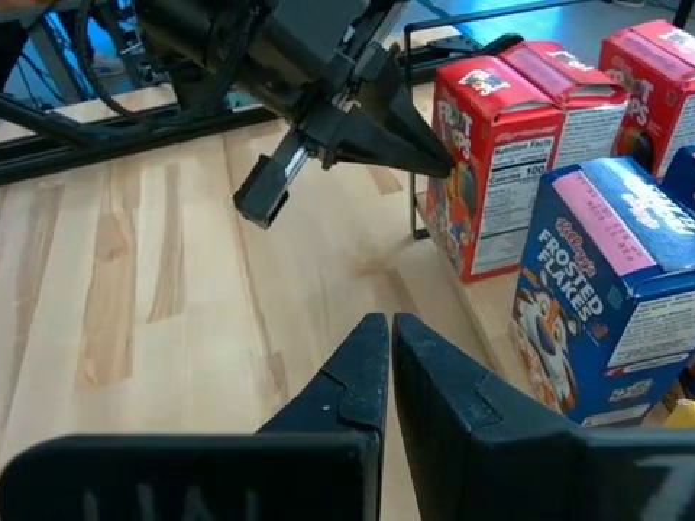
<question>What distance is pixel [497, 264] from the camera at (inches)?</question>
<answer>12.2 inches</answer>
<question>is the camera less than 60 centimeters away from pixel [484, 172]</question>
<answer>yes</answer>
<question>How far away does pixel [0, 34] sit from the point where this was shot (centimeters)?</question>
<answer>143.1 centimeters</answer>
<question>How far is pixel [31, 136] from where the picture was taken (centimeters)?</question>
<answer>59.1 centimeters</answer>
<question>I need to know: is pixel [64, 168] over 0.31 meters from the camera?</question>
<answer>yes</answer>
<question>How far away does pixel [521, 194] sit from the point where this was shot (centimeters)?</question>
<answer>27.2 centimeters</answer>
